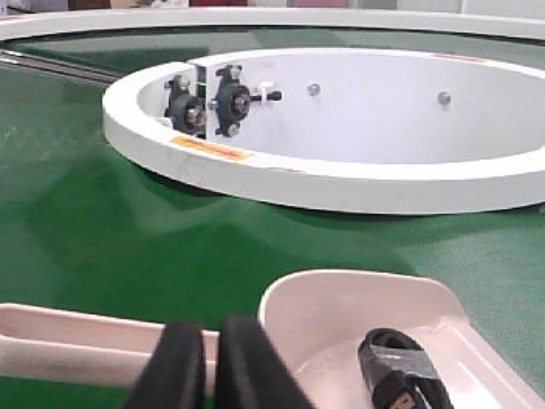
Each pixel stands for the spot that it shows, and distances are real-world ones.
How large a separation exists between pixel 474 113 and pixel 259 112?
306mm

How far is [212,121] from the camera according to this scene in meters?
1.08

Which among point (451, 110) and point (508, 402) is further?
point (451, 110)

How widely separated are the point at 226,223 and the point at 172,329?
0.51 metres

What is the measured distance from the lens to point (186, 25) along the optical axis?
1597 mm

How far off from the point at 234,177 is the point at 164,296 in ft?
0.58

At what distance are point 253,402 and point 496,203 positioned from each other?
23.57 inches

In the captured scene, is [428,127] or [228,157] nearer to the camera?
[228,157]

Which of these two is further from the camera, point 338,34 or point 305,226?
point 338,34

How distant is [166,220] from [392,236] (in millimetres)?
180

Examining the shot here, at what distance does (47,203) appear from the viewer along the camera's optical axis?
25.05 inches

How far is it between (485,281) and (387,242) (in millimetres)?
82

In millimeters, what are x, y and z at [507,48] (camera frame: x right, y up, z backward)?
(441, 295, -1489)

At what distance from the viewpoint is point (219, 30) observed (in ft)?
5.18

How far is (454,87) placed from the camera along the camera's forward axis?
113.6cm

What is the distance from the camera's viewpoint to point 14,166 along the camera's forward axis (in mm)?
721

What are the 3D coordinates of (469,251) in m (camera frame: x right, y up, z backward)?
(0.146, -0.035, -0.591)

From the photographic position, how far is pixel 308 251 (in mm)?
579

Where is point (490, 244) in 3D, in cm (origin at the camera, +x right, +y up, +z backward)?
(16.5, -3.0, -60.5)

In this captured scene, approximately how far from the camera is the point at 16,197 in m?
0.65

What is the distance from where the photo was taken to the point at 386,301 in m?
0.46

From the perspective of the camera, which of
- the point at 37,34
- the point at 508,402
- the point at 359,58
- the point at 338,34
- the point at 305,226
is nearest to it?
the point at 508,402

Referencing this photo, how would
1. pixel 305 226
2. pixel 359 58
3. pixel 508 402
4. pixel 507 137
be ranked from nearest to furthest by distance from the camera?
pixel 508 402
pixel 305 226
pixel 507 137
pixel 359 58
